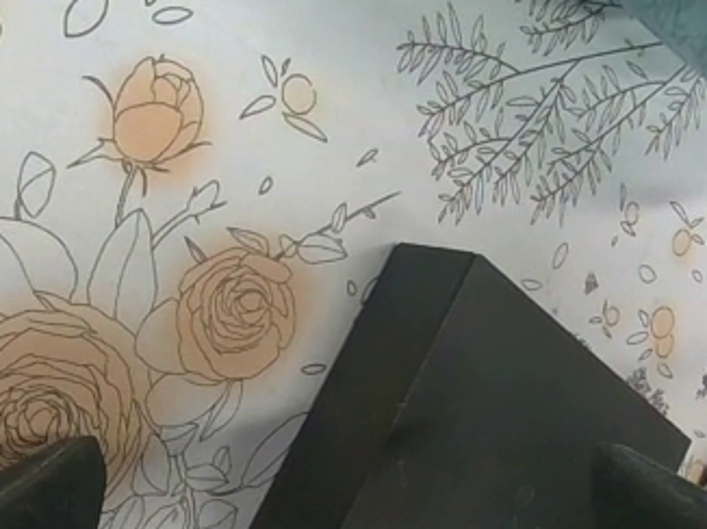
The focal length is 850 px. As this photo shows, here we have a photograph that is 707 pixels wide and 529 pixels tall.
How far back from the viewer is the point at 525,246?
0.691 ft

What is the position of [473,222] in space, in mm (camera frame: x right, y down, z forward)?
(28, -9, 199)

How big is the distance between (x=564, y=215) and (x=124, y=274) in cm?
11.7

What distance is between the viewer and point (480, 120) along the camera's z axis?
197 millimetres

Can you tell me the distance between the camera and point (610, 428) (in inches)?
7.65

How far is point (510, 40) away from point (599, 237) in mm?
59

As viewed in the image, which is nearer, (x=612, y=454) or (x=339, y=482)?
(x=612, y=454)

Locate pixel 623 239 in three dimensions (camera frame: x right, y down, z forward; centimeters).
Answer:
(7.3, -0.6, 23.3)

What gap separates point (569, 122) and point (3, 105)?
13.4cm

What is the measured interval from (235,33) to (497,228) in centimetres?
7.9

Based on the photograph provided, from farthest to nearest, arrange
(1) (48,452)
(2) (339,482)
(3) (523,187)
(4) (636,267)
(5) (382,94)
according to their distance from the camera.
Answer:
1. (4) (636,267)
2. (3) (523,187)
3. (5) (382,94)
4. (2) (339,482)
5. (1) (48,452)

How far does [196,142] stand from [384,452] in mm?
66

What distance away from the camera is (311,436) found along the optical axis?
17.2cm

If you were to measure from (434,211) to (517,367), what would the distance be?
0.041 meters

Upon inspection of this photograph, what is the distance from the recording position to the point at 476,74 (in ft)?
0.640

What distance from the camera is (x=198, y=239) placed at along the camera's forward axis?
159mm

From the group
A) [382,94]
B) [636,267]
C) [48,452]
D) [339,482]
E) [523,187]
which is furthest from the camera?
[636,267]

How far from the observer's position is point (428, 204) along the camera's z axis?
7.50 inches

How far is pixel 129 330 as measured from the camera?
152 millimetres

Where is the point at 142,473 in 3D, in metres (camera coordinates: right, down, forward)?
(-0.040, 0.039, 0.156)

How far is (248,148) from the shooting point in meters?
0.163

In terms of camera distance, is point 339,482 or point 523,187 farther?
point 523,187

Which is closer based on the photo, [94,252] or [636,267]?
[94,252]
